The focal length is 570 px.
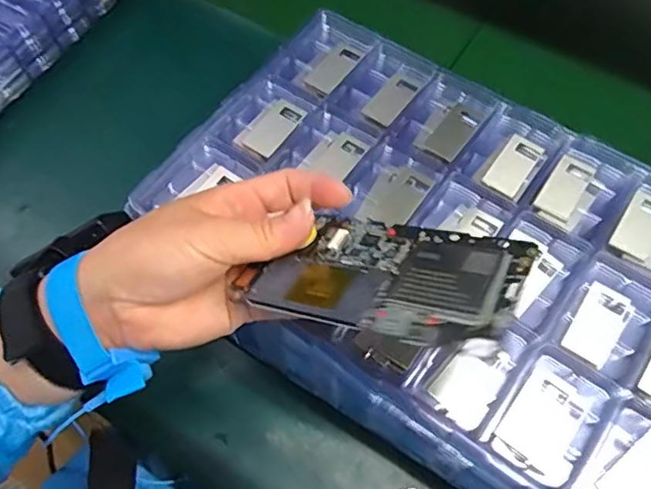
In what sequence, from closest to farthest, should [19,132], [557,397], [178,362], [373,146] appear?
[557,397] → [373,146] → [178,362] → [19,132]

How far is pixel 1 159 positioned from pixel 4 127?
2.9 cm

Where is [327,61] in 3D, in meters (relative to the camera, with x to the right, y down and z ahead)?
(0.002, -0.127, 0.402)

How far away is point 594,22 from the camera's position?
0.701 m

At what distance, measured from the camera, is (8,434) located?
0.948ft

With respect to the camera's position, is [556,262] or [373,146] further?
[373,146]

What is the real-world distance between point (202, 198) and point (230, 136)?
0.333 feet

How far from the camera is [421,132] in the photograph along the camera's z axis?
0.368m

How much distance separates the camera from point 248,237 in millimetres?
261

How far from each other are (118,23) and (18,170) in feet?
0.569

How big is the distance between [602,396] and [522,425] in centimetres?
4.6

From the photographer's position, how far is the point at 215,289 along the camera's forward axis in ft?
0.889

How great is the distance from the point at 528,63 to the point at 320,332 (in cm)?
40.7

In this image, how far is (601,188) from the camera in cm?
34.5

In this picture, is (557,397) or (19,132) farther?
(19,132)

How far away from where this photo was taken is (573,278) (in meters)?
0.317

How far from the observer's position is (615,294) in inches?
12.36

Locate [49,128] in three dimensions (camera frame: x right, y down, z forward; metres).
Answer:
(-0.266, -0.112, 0.560)

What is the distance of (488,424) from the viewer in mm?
286

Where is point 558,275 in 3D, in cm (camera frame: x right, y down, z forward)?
(13.1, 1.7, 32.0)

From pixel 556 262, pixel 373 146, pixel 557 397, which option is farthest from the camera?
pixel 373 146

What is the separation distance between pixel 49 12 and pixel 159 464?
39.4 cm
